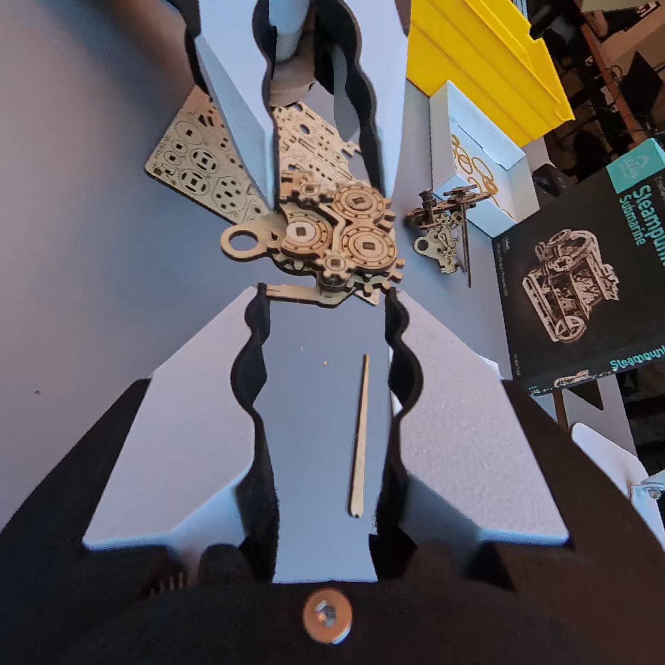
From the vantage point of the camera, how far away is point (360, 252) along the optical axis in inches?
5.54

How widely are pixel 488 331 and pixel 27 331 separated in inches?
14.31

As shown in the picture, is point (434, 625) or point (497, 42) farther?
point (497, 42)

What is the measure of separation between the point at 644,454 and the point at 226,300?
79.90 inches

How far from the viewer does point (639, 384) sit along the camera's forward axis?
2333 millimetres

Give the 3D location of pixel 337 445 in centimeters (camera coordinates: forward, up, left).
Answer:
(25.0, -6.8, -0.3)

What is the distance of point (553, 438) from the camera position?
78 mm

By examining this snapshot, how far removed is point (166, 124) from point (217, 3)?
0.446 ft

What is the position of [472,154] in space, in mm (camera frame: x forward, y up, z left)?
(560, 241, -190)

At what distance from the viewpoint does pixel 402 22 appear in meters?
0.16

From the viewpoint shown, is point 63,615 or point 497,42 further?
point 497,42

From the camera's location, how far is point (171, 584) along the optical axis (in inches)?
2.54

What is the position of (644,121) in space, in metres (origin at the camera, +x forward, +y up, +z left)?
(2.086, 1.069, -1.581)

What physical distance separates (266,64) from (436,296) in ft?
0.87

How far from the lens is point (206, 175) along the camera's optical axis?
0.874 ft

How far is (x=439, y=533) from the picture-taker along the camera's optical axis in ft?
0.22

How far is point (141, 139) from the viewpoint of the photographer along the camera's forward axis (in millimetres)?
249

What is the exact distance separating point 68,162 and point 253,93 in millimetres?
131

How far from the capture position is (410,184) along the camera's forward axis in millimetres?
427

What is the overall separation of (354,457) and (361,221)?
15.8cm
